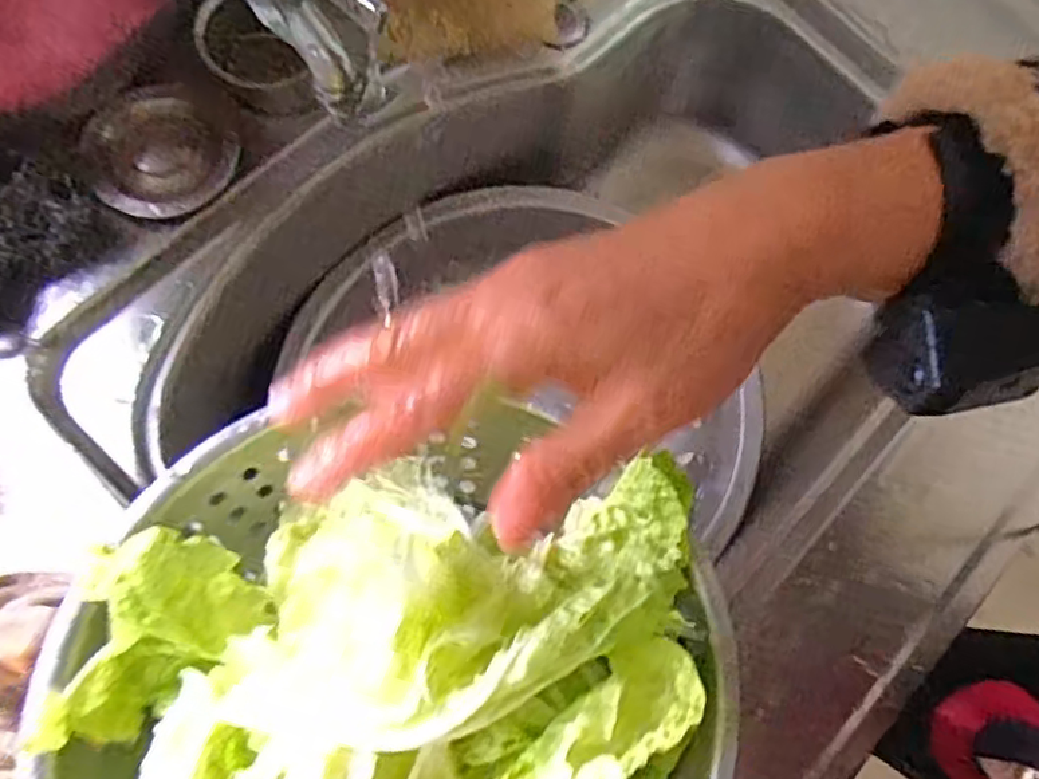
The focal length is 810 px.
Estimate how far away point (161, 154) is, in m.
0.46
